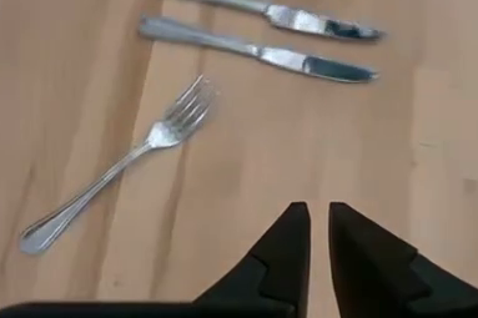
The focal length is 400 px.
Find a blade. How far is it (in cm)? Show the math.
Pixel: (292, 19)
Edge pixels: (266, 13), (376, 38)
Apparent size = √((376 − 266)² + (38 − 13)²) = 113 px
Physical size ≈ 10.4 cm
Depth = focal length × physical size ÷ apparent size = 400 × 10.4 ÷ 113 = 36.8 cm
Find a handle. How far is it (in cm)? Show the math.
Pixel: (159, 28)
Edge pixels: (140, 24), (256, 46)
Apparent size = √((256 − 140)² + (46 − 24)²) = 118 px
Physical size ≈ 10.4 cm
Depth = focal length × physical size ÷ apparent size = 400 × 10.4 ÷ 118 = 35.3 cm
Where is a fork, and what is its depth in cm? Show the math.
Pixel: (184, 117)
Edge pixels: (27, 253), (213, 90)
Apparent size = √((213 − 27)² + (253 − 90)²) = 247 px
Physical size ≈ 18.9 cm
Depth = focal length × physical size ÷ apparent size = 400 × 18.9 ÷ 247 = 30.6 cm
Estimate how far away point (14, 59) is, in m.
0.34
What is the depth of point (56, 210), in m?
0.31
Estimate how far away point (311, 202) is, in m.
0.33
